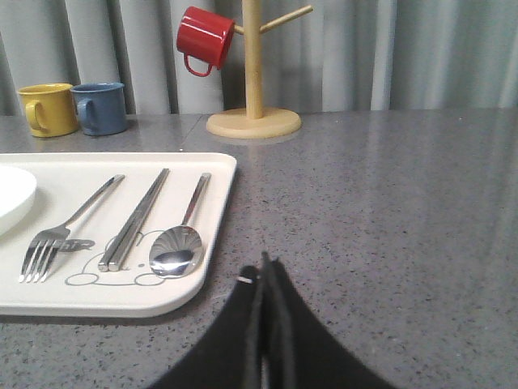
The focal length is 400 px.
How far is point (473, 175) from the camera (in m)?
0.420
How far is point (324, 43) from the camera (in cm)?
65.8
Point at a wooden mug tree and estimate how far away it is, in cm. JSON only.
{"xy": [256, 121], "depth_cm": 61.0}
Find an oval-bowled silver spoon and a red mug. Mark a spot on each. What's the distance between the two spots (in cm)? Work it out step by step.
Oval-bowled silver spoon: at (176, 250), depth ≈ 28.5 cm
Red mug: at (205, 32), depth ≈ 56.1 cm
Difference in the image plane ≈ 26.0 cm
Depth difference = 56.1 − 28.5 = 27.6 cm
Distance = √(difference in the image plane² + depth difference²) = √(26.0² + 27.6²) = 37.9 cm
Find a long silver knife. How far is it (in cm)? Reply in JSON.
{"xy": [116, 254], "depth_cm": 29.2}
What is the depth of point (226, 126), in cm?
58.8
